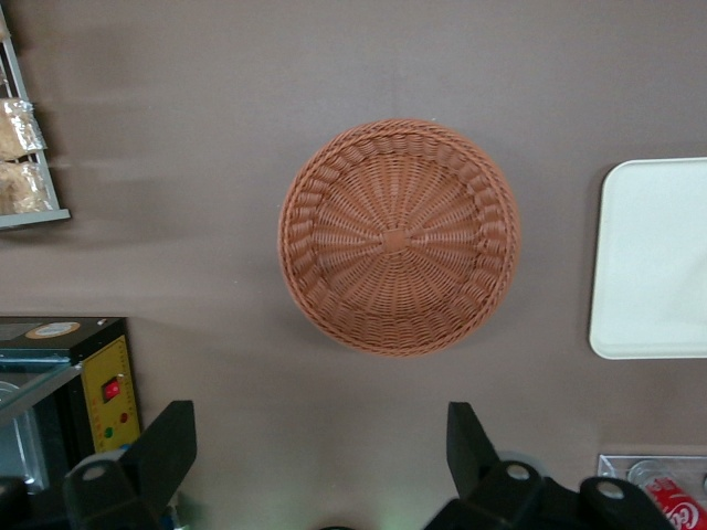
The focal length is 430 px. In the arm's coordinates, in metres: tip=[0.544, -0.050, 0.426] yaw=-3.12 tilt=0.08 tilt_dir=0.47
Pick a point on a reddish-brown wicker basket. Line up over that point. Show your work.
Reddish-brown wicker basket: at (399, 242)
Going straight down, the gripper lands at: (369, 247)
Offset right in the image: about 0.039 m
Offset up in the image: about 0.007 m
Image right, in the arm's axes = (cos(yaw), sin(yaw)) = (cos(-3.12), sin(-3.12)) = (-1.000, -0.022)
Image up, in the arm's axes = (-sin(yaw), cos(yaw)) = (0.022, -1.000)
Move = offset right * image right + offset up * image up = 0.039 * (-1.000, -0.022) + 0.007 * (0.022, -1.000) = (-0.039, -0.008) m
New position = tip + move = (0.544, -0.050) + (-0.039, -0.008) = (0.505, -0.058) m
Length of the move = sqrt((-0.039)^2 + (-0.008)^2) = 0.040 m
Lined up before the move (within 0.02 m)? 0.040 >= 0.02, so no
